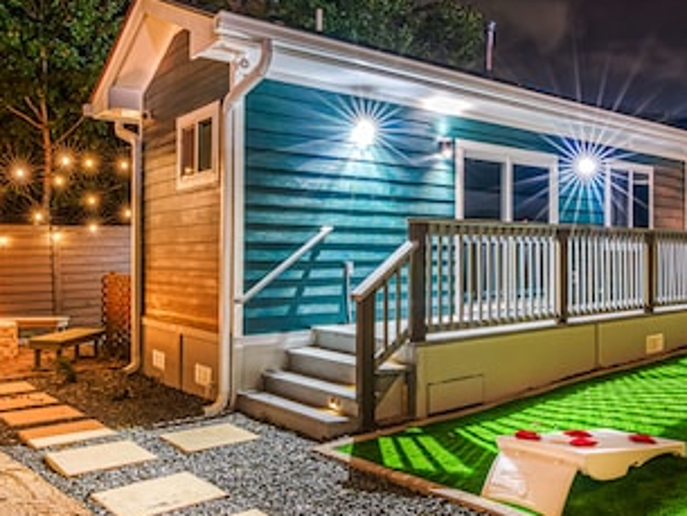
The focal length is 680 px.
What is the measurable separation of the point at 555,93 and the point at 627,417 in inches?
165

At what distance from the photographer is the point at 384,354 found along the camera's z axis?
17.4 feet

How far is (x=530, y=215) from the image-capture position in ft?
28.1

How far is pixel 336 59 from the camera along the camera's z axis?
601cm

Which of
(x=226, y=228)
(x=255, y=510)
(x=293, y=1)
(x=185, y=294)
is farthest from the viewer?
(x=293, y=1)

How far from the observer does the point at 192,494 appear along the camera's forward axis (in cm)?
407

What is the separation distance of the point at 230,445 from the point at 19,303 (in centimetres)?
709

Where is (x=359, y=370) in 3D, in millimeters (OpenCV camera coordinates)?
(139, 854, 5170)

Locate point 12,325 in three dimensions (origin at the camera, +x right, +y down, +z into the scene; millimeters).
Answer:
(-4341, 888, 9471)

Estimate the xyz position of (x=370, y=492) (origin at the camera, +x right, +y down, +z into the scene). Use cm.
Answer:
(17, 136, 395)

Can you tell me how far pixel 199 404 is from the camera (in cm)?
655

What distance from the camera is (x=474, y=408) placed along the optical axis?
18.4 ft

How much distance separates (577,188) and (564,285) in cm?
306

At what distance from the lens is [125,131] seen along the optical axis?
8726 mm

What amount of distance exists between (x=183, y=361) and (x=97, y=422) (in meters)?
1.40

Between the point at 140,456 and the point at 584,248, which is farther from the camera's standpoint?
the point at 584,248

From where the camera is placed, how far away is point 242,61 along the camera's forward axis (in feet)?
19.5

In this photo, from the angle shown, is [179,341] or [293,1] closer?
[179,341]

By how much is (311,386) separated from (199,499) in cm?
183

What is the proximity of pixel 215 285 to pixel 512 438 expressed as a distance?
139 inches

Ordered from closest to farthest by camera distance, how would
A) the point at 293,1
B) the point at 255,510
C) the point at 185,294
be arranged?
the point at 255,510 < the point at 185,294 < the point at 293,1

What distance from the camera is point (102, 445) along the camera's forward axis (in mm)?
5196

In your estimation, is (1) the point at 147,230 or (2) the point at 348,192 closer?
(2) the point at 348,192
